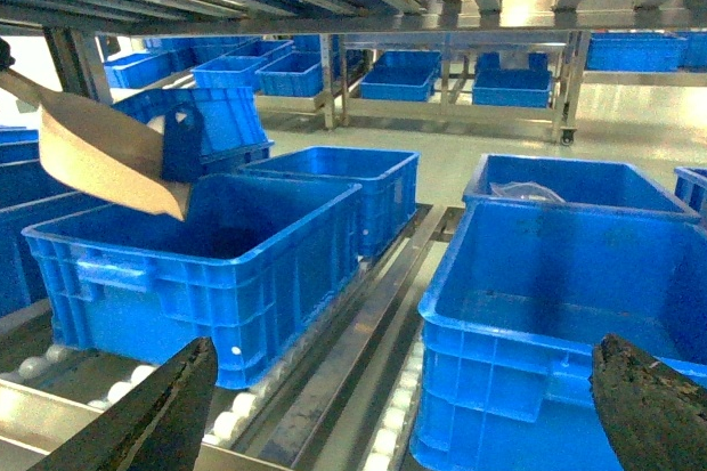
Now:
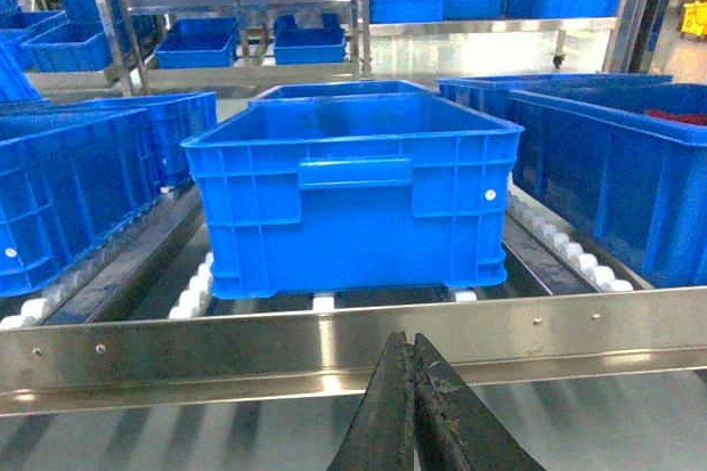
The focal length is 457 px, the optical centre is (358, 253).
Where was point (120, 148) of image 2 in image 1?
[334, 231]
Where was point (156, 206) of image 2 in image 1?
[352, 281]
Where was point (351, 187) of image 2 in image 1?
hidden
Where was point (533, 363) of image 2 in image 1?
out of view
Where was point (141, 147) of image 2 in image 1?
[350, 224]
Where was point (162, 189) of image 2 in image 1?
[359, 260]
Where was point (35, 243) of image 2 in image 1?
[256, 341]
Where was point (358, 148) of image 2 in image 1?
hidden
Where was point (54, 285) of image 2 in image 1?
[262, 380]
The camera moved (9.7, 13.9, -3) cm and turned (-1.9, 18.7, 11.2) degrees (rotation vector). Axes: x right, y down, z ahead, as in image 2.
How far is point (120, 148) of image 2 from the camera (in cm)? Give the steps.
Match in image 1: (334, 231)
Lens distortion: small
With the camera's turn undone = (334, 231) rotated by (1.9, -18.7, -11.2) degrees = (171, 234)
Shift in y = 234 - 148 = 86 px
Pixels from centre = 234 - 253 = -19 px
Depth = (focal length × move down - pixels from centre × move ahead) / shift = (457 × 13.9 - (-19) × (-3)) / 86 = (6352.3 - 57) / 86 = 6295.3 / 86 = 73.2 cm
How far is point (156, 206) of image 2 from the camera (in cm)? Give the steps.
Match in image 1: (352, 281)
Lens distortion: small
With the camera's turn undone = (352, 281) rotated by (1.9, -18.7, -11.2) degrees = (202, 283)
Shift in y = 283 - 206 = 77 px
Pixels from centre = 283 - 253 = 30 px
Depth = (focal length × move down - pixels from centre × move ahead) / shift = (457 × 13.9 - 30 × (-3)) / 77 = (6352.3 - (-90)) / 77 = 6442.3 / 77 = 83.7 cm
